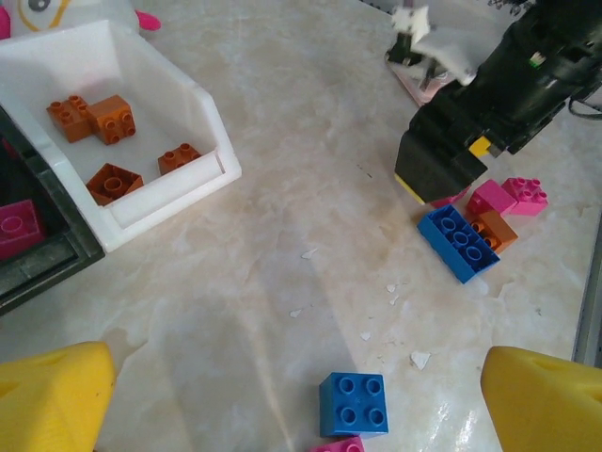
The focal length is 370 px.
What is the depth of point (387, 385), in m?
0.256
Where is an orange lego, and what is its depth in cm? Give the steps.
Location: (490, 225)
Edge pixels: (480, 214), (508, 246)
Size in the image = sqrt((508 - 480)^2 + (246 - 214)^2) = 43 px
Real size ≈ 3.4 cm
Depth = focal length * real size / size in the image = 370 * 3.4 / 43 = 29.3 cm
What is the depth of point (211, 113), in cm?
28.3
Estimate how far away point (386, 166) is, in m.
0.378
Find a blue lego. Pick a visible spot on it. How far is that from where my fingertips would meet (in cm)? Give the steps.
Where the fingertips would meet: at (297, 364), depth ≈ 9.4 cm
Blue lego: at (450, 234), depth ≈ 31.6 cm
Forward = object depth - fingertip depth = 31.6 - 9.4 = 22.2 cm
Right of the fingertips ≈ 13.2 cm
Down from the fingertips ≈ -2.9 cm
Distance = sqrt(forward^2 + right^2 + down^2) = sqrt(22.2^2 + 13.2^2 + (-2.9)^2) = 26.0 cm
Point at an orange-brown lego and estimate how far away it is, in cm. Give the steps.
Location: (174, 159)
Edge pixels: (159, 167), (194, 148)
Size in the image = sqrt((194 - 159)^2 + (167 - 148)^2) = 40 px
Real size ≈ 3.4 cm
Depth = focal length * real size / size in the image = 370 * 3.4 / 40 = 31.4 cm
